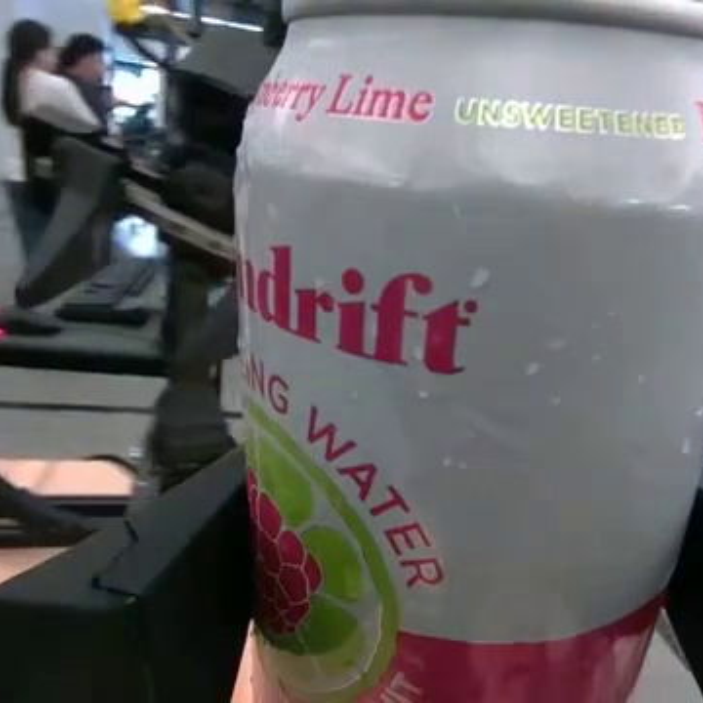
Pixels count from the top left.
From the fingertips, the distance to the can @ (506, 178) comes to six centimetres.
